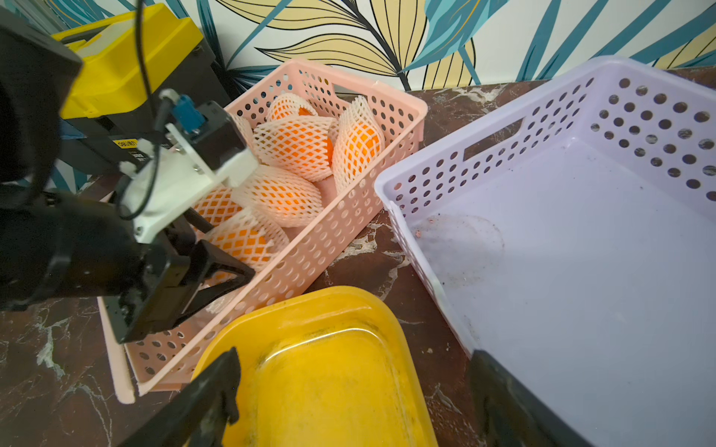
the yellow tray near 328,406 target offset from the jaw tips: 20 mm left / 139 mm down / 62 mm forward
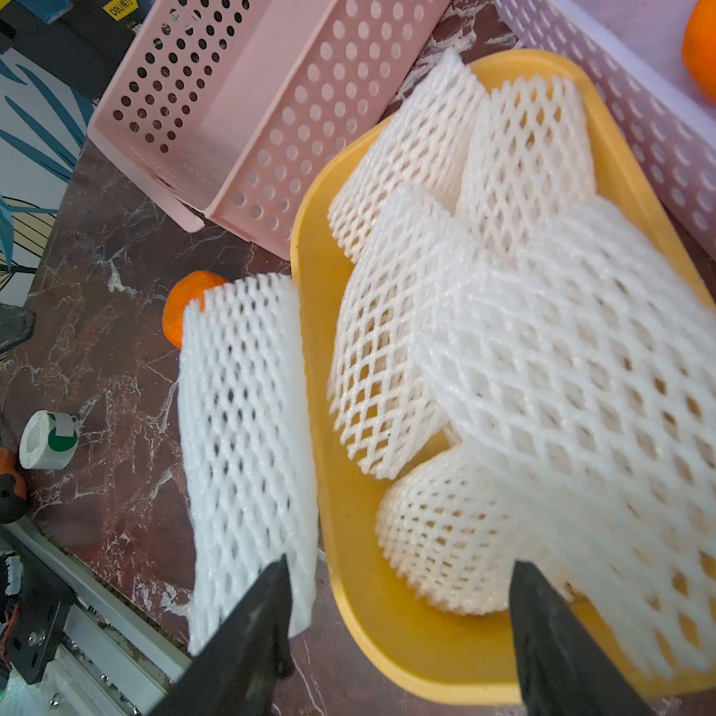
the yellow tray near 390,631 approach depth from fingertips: 36 mm
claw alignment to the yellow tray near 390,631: 3 mm left / 79 mm down
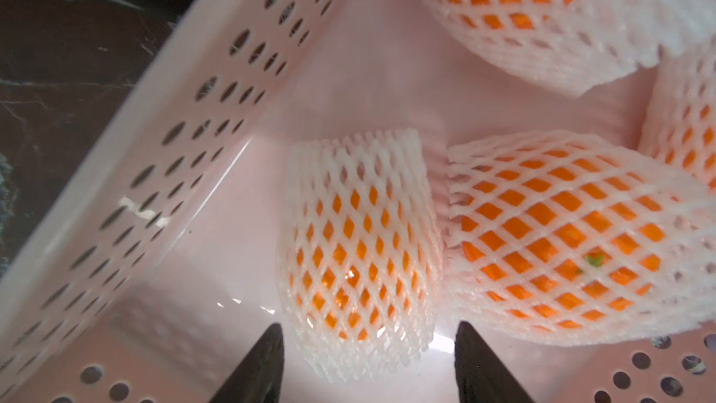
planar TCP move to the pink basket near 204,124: 53 mm left / 57 mm up
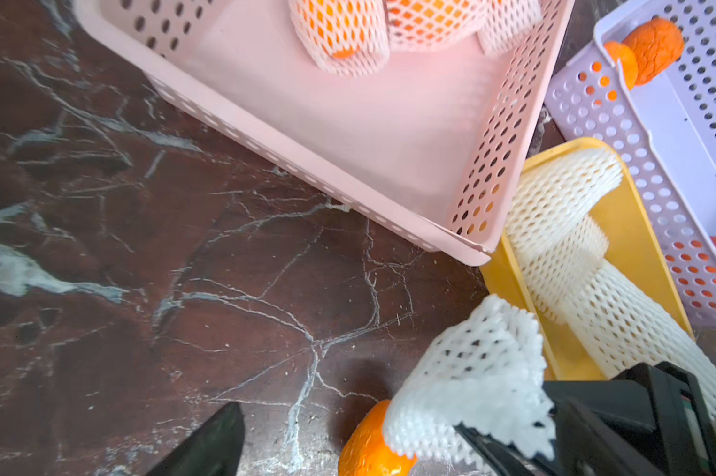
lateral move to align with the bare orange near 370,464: 17 mm left
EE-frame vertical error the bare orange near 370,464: 112 mm down
